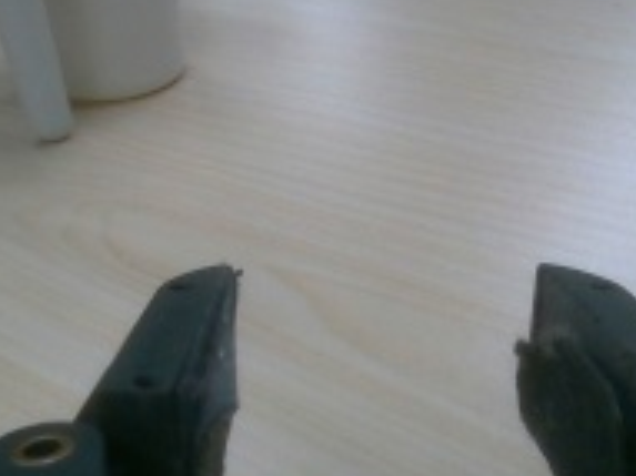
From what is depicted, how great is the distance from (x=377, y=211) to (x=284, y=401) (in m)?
0.092

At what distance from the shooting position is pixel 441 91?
335mm

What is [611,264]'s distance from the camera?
22.4 cm

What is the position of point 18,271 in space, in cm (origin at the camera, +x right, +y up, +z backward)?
(-9.7, -1.1, -23.5)

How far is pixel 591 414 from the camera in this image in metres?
0.082

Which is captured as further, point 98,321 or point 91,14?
point 91,14

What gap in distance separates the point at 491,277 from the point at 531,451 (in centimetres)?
6.5

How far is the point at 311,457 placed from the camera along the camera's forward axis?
0.168 metres

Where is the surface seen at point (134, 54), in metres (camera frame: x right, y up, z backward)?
(-0.082, 0.082, -0.327)

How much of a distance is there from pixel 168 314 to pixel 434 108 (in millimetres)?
250

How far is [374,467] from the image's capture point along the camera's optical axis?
16.5cm

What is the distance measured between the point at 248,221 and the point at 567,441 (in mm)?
176

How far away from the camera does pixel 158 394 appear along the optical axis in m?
0.072

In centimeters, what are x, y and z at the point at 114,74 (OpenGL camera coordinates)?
(-9.1, 7.3, -32.7)

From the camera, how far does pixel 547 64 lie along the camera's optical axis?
1.169 ft

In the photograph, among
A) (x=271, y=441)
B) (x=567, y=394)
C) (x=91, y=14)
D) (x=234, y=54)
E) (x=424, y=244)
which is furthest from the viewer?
(x=234, y=54)

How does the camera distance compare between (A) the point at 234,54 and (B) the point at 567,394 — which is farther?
(A) the point at 234,54

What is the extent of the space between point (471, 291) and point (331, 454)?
7.2 cm

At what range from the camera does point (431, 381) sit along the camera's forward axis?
18.7 cm

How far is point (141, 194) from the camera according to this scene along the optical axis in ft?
0.886

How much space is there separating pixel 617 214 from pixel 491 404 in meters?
0.102

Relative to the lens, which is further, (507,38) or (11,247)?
(507,38)

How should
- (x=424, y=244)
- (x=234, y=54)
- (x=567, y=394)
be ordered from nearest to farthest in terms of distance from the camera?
(x=567, y=394), (x=424, y=244), (x=234, y=54)
